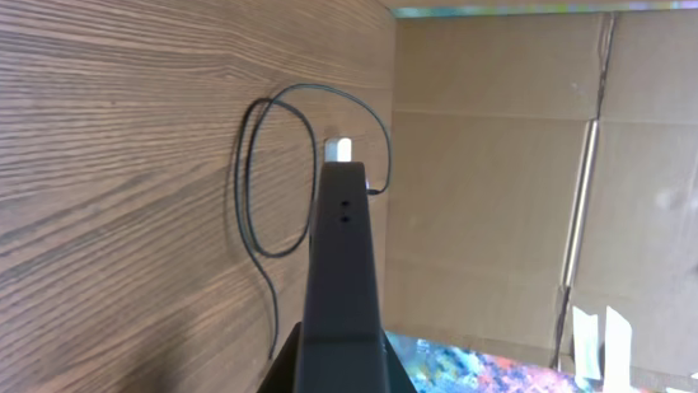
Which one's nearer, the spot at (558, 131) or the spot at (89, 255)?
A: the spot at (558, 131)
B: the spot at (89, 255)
B
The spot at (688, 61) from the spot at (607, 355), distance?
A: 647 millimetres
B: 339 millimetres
A
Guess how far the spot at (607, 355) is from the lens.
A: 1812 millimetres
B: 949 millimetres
B
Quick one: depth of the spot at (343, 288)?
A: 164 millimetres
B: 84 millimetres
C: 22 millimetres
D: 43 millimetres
B
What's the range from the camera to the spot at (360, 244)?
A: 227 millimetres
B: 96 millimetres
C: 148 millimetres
B
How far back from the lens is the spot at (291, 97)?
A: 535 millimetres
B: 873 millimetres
A
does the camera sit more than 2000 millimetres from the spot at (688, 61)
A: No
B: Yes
A
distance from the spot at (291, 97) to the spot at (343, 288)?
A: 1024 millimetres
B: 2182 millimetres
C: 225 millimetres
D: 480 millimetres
D
